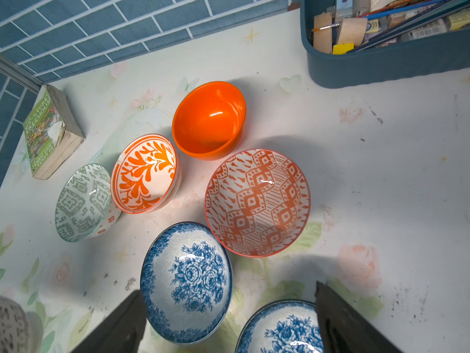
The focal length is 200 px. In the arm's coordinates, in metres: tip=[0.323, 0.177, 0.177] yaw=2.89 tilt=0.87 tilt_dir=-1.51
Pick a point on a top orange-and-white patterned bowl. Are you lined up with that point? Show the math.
Top orange-and-white patterned bowl: pixel (147, 173)
Going straight down, the gripper lands at: (274, 275)
Error right in the image ≈ -0.189 m
Error up in the image ≈ 0.140 m
Image right, in the arm's axes = (cos(yaw), sin(yaw)) = (cos(2.89), sin(2.89)) = (-0.969, 0.249)
Image up, in the arm's axes = (-sin(yaw), cos(yaw)) = (-0.249, -0.969)
Move = error right × image right + error up × image up = -0.189 × (-0.969, 0.249) + 0.140 × (-0.249, -0.969) = (0.148, -0.183) m
Goal = tip + move = (0.323, 0.177) + (0.148, -0.183) = (0.471, -0.006) m
Distance to move = √(0.148² + (-0.183)²) = 0.235 m
Lined up (within 0.02 m)? 0.235 ≥ 0.02, so no
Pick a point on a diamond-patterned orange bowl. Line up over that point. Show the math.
Diamond-patterned orange bowl: pixel (257, 193)
Going straight down, the gripper lands at: (274, 275)
Error right in the image ≈ -0.012 m
Error up in the image ≈ 0.096 m
Image right, in the arm's axes = (cos(yaw), sin(yaw)) = (cos(2.89), sin(2.89)) = (-0.969, 0.249)
Image up, in the arm's axes = (-sin(yaw), cos(yaw)) = (-0.249, -0.969)
Move = error right × image right + error up × image up = -0.012 × (-0.969, 0.249) + 0.096 × (-0.249, -0.969) = (-0.012, -0.096) m
Goal = tip + move = (0.323, 0.177) + (-0.012, -0.096) = (0.311, 0.081) m
Distance to move = √((-0.012)² + (-0.096)²) = 0.097 m
Lined up before the move (within 0.02 m)? 0.097 ≥ 0.02, so no
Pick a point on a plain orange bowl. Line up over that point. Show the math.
Plain orange bowl: pixel (208, 120)
Going straight down, the gripper lands at: (274, 275)
Error right in the image ≈ -0.082 m
Error up in the image ≈ 0.212 m
Image right, in the arm's axes = (cos(yaw), sin(yaw)) = (cos(2.89), sin(2.89)) = (-0.969, 0.249)
Image up, in the arm's axes = (-sin(yaw), cos(yaw)) = (-0.249, -0.969)
Move = error right × image right + error up × image up = -0.082 × (-0.969, 0.249) + 0.212 × (-0.249, -0.969) = (0.027, -0.226) m
Goal = tip + move = (0.323, 0.177) + (0.027, -0.226) = (0.350, -0.049) m
Distance to move = √(0.027² + (-0.226)²) = 0.228 m
Lined up before the move (within 0.02 m)? 0.228 ≥ 0.02, so no
